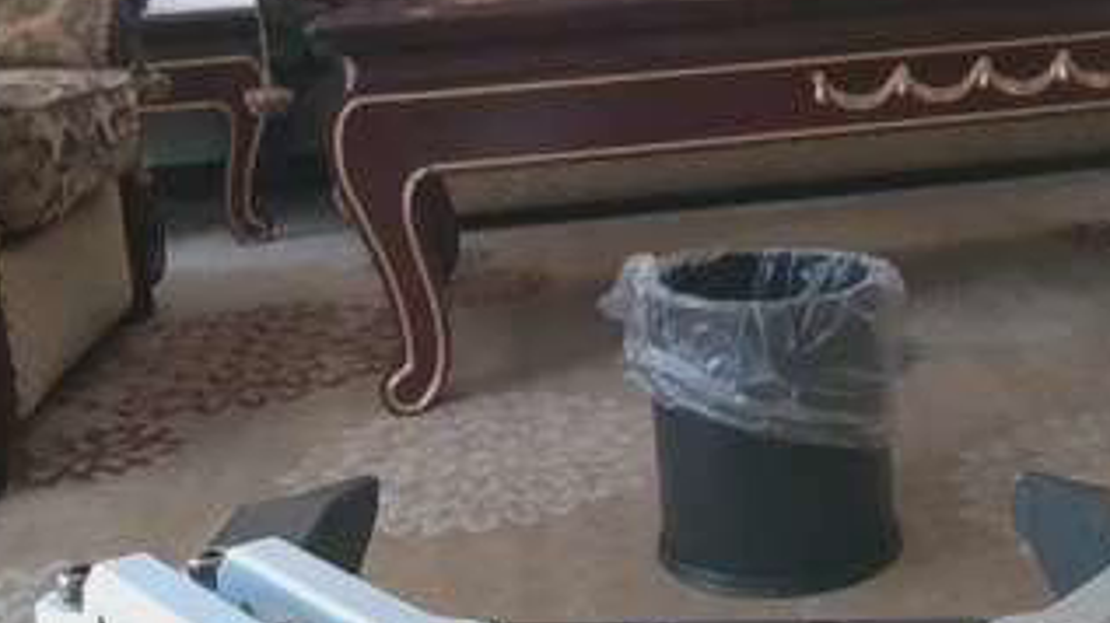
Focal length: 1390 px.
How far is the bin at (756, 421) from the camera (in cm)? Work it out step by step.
Real span ≈ 20.4 cm
Edges: (653, 421), (891, 421)
Span in pixels = 891 − 653 = 238 px
Distance from the camera = focal length × real span / span in pixels = 1390 × 20.4 / 238 = 119.1 cm
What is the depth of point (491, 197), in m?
2.784
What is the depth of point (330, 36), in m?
1.515
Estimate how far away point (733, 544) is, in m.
1.159
